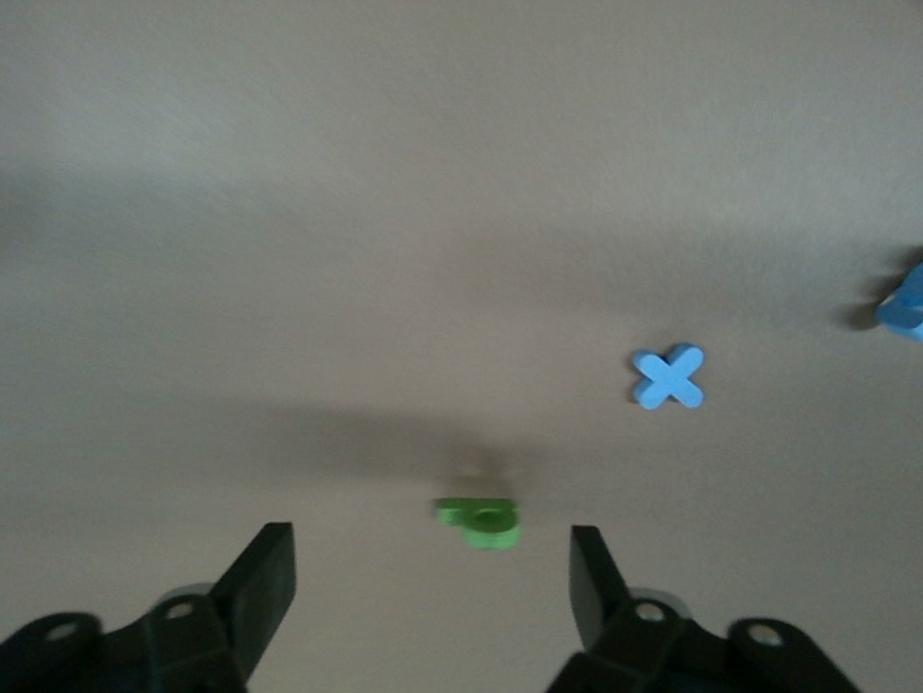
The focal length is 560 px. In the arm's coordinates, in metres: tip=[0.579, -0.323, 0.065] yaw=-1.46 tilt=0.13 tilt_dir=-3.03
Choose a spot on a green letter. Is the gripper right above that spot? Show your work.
Green letter: at (480, 520)
Spot straight below the gripper: (441, 466)
Error right in the picture ~ 0.016 m
Error up in the picture ~ -0.018 m
Picture right, in the arm's axes = (cos(yaw), sin(yaw)) = (cos(-1.46), sin(-1.46)) = (0.111, -0.994)
Picture up, in the arm's axes = (-sin(yaw), cos(yaw)) = (0.994, 0.111)
Move = error right * picture right + error up * picture up = 0.016 * (0.111, -0.994) + (-0.018) * (0.994, 0.111) = (-0.016, -0.018) m
Goal = tip + move = (0.579, -0.323) + (-0.016, -0.018) = (0.563, -0.341) m
Length of the move = sqrt((-0.016)**2 + (-0.018)**2) = 0.024 m
Lined up (within 0.02 m)? 0.024 >= 0.02, so no
